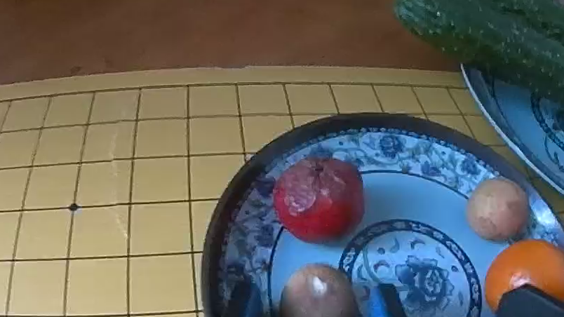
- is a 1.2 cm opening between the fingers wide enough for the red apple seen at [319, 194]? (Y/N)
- N
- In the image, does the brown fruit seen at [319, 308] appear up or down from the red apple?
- Down
